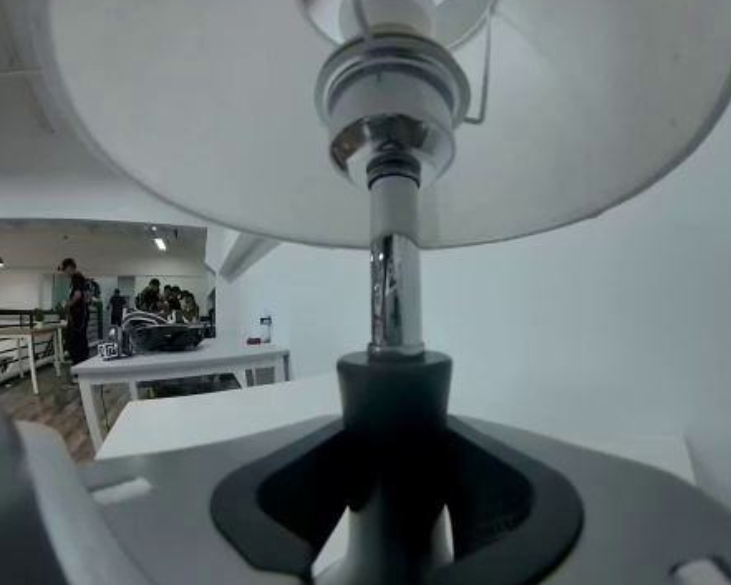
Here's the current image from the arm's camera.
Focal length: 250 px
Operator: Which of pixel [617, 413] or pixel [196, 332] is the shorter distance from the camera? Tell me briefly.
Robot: Comparing how far pixel [617, 413] and pixel [196, 332] are from the camera, the nearer is pixel [617, 413].
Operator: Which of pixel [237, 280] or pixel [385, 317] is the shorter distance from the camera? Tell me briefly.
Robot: Comparing how far pixel [237, 280] and pixel [385, 317] are from the camera, the nearer is pixel [385, 317].
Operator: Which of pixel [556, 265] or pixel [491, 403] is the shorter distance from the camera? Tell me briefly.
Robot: Comparing how far pixel [556, 265] and pixel [491, 403] are from the camera, the nearer is pixel [556, 265].
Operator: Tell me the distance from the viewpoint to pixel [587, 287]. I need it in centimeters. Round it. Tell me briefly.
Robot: The estimated depth of pixel [587, 287] from the camera is 26 centimetres.
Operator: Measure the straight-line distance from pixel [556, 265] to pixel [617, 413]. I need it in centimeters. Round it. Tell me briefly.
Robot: As the crow flies, pixel [556, 265] to pixel [617, 413] is 23 centimetres.
